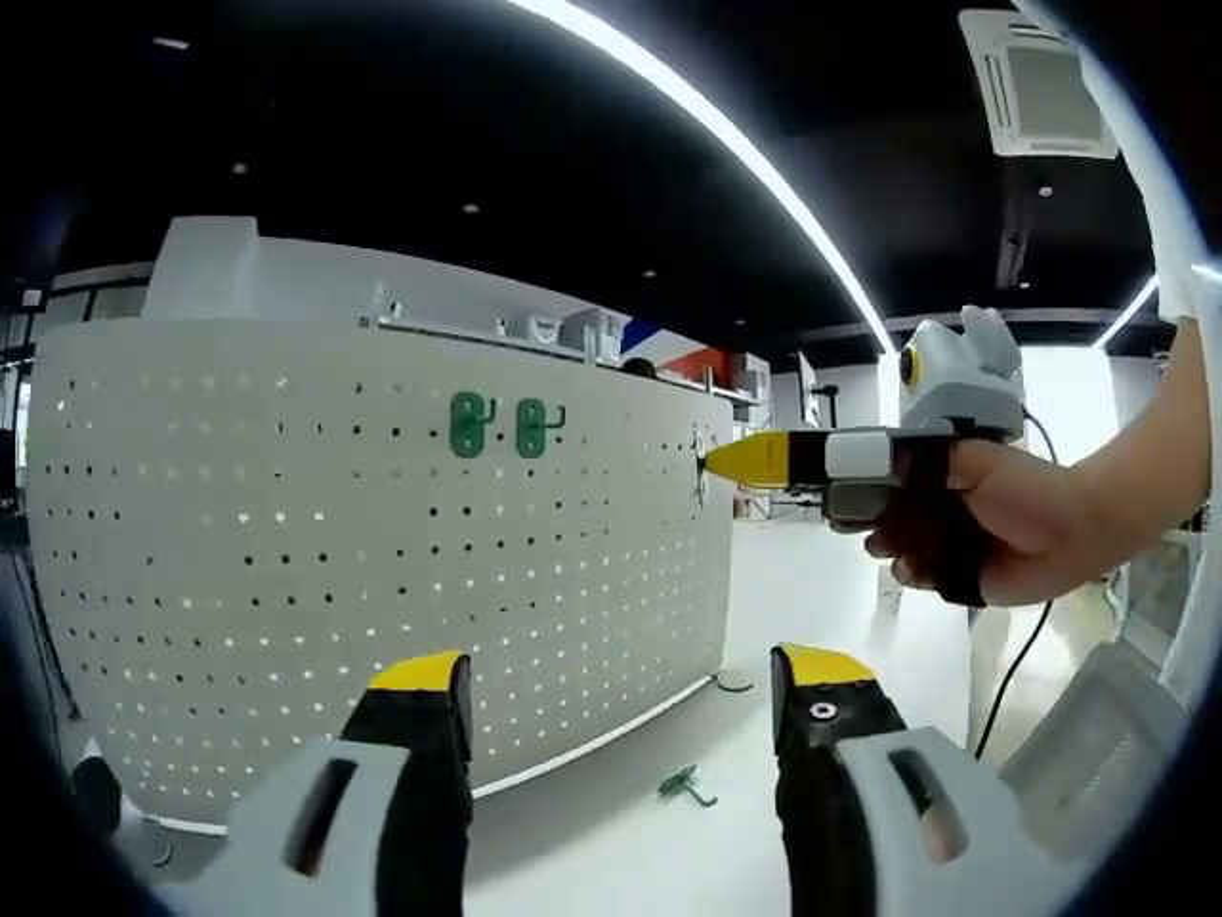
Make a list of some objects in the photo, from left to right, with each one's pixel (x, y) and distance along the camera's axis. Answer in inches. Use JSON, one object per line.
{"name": "green hook", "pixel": [470, 417], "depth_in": 10.3}
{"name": "green hook", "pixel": [682, 782], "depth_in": 10.9}

